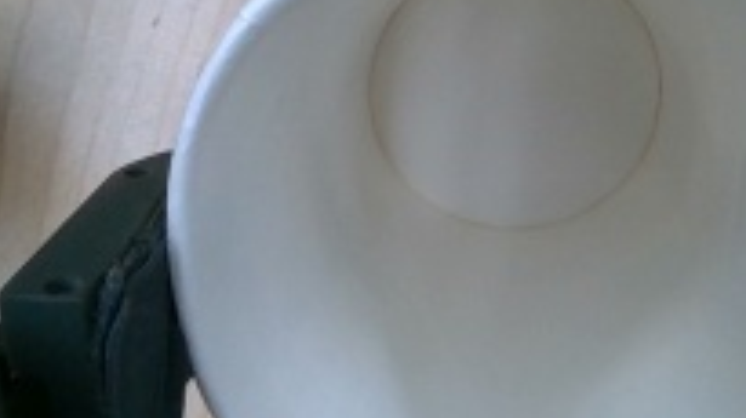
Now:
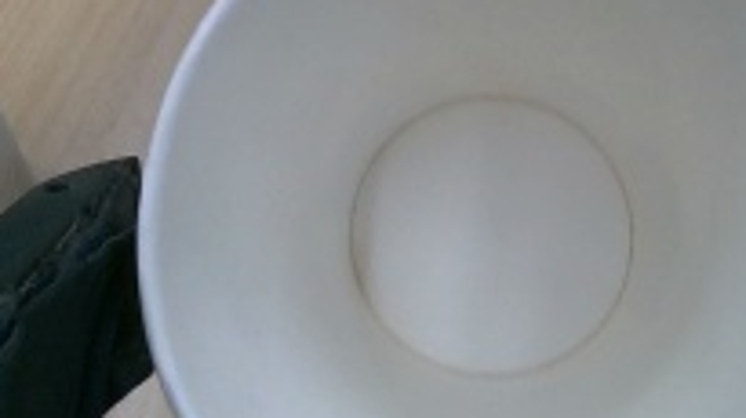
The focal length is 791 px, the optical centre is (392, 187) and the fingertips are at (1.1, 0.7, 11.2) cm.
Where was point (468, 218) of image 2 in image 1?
[493, 89]
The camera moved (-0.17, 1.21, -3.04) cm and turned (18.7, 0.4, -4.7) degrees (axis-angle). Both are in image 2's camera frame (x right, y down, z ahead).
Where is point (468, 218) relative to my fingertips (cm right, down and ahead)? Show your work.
Same point in image 1: (493, 89)
Lens distortion: small
With the camera's turn undone = (493, 89) rotated by (-18.7, -0.4, 4.7) degrees = (486, 358)
Parallax in y = 358 − 218 = 140 px
Pixels from centre = 358 − 187 = 171 px
Depth = (focal length × move down − pixels from centre × move ahead) / parallax = (791 × 1.21 − 171 × (-3.04)) / 140 = (957.11 − (-519.84)) / 140 = 1476.95 / 140 = 10.5 cm
Right of the camera = (x − centre x) × depth / focal length = (468 − 392) × 10.5 / 791 = 1.0 cm
Down from the camera = (y − centre y) × depth / focal length = (218 − 187) × 10.5 / 791 = 0.4 cm
From the fingertips = (right, down, depth) − fingertips = (1.0, 0.4, 10.5) − (1.1, 0.7, 11.2) = (-0.1, -0.3, -0.7) cm
Is that point where the fingertips would close? yes
